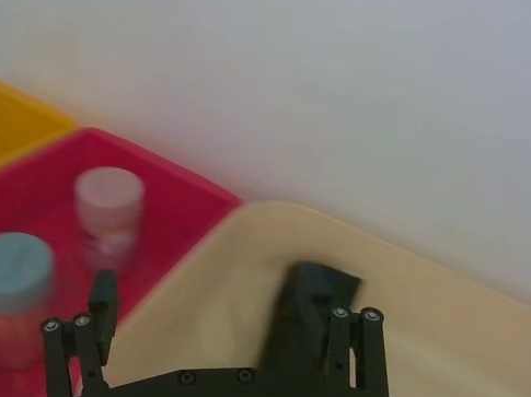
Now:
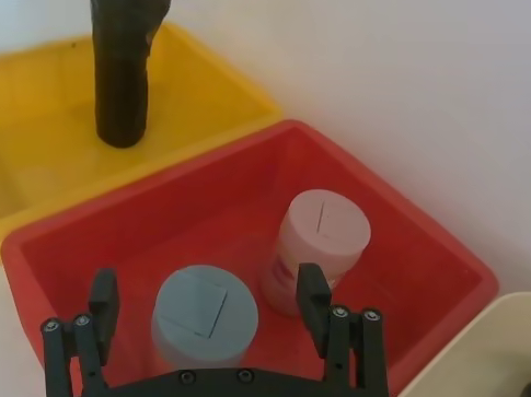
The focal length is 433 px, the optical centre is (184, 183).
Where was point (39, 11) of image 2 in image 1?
out of view
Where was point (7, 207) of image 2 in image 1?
out of view
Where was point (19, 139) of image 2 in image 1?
out of view
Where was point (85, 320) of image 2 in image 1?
on the gripper
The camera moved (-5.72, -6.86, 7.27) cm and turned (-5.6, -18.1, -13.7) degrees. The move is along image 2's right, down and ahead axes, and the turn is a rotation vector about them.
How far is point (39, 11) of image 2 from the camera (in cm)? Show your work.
Same point in image 1: out of view, so can't triangulate
Depth ≈ 56.9 cm
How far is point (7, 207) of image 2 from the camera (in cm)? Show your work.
Same point in image 1: out of view, so can't triangulate
Depth ≈ 35.2 cm
